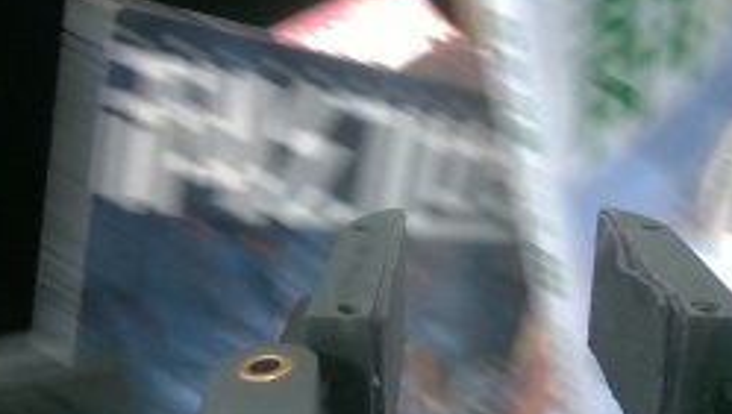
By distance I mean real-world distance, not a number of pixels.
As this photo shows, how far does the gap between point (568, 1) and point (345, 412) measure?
0.503 ft

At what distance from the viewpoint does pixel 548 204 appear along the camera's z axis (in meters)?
0.20

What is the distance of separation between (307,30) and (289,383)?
1.103 feet

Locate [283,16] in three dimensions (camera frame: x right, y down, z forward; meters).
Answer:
(-0.168, -0.401, 1.379)

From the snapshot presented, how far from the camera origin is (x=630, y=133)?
0.22 meters

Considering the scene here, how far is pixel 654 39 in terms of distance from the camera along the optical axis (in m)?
0.22

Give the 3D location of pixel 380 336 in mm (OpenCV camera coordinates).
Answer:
(2, 15, 76)

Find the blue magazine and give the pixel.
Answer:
(219, 204)

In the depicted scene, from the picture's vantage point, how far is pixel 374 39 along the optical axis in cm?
39.5

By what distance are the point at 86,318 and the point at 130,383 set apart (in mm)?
22

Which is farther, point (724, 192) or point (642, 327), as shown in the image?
point (724, 192)

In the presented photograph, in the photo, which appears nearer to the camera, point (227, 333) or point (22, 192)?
point (227, 333)

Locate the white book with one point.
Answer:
(642,54)

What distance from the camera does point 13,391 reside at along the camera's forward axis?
0.17 m

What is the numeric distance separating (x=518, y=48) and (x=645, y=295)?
0.12 meters

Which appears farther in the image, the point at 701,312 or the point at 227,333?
the point at 227,333

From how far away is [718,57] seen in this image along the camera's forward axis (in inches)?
9.91

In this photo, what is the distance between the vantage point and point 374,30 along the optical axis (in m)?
0.40

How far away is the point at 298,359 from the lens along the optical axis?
2.84 inches
